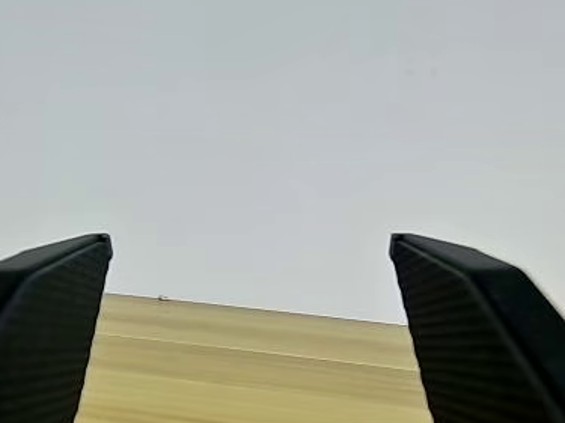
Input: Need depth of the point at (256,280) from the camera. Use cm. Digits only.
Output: 70.9
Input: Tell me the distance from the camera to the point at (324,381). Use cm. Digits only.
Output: 44.7
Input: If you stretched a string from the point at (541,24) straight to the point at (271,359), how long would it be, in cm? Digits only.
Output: 58.9
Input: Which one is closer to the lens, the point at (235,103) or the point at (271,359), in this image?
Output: point at (271,359)
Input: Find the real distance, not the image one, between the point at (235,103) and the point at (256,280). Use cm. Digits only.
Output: 27.6
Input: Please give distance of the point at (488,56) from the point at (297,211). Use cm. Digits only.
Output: 35.1
